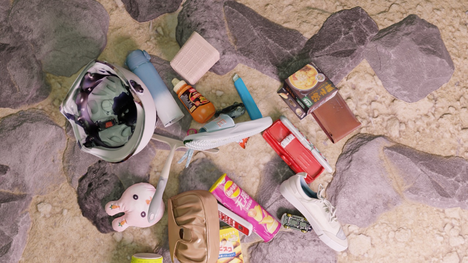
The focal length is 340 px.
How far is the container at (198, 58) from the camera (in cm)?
92.2
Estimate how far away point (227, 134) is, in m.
0.848
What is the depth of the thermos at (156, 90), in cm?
92.0
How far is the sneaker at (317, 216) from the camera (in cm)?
91.2
